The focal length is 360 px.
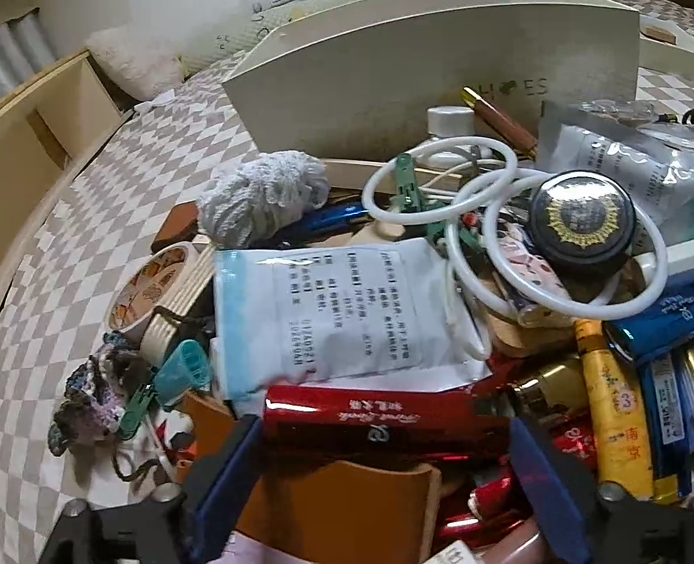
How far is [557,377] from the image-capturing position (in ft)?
0.342

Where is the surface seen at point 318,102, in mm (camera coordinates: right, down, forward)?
(-20, -111, 201)

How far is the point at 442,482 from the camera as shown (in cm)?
9.5

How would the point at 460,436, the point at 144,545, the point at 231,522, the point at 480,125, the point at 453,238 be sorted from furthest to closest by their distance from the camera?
the point at 480,125 → the point at 453,238 → the point at 460,436 → the point at 231,522 → the point at 144,545

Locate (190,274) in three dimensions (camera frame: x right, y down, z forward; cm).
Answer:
(-8.6, -0.6, 18.2)

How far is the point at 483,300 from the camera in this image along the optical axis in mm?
121

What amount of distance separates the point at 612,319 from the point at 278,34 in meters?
0.418

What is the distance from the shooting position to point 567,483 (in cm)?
6.2

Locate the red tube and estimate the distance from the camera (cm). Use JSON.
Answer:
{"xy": [372, 419], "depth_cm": 9.7}

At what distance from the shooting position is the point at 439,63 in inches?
7.04

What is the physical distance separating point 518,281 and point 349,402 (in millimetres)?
67

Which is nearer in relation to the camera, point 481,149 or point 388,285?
point 388,285

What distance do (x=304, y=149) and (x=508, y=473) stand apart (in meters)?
0.213

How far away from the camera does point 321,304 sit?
0.121 meters

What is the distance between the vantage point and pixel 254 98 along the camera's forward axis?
198 mm

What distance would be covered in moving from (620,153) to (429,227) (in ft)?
0.319

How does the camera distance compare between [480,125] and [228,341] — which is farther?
[480,125]

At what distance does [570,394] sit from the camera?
10.1 cm
